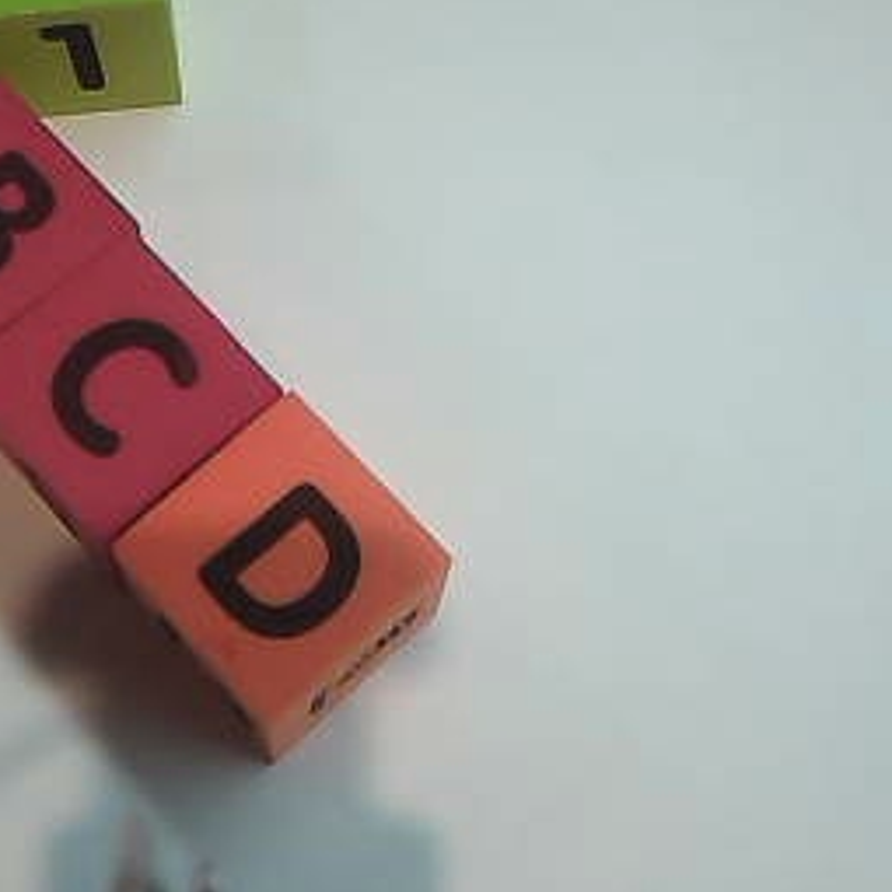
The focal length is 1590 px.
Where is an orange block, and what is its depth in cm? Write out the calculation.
Pixel: (285, 564)
Edge pixels: (193, 652), (382, 486)
Size in pixels = √((382 - 193)² + (652 - 486)²) = 252 px
Physical size ≈ 5.1 cm
Depth = focal length · physical size / size in pixels = 1590 · 5.1 / 252 = 32.2 cm
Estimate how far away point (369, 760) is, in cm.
35.8
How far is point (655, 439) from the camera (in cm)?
38.8
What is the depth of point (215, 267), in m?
0.405
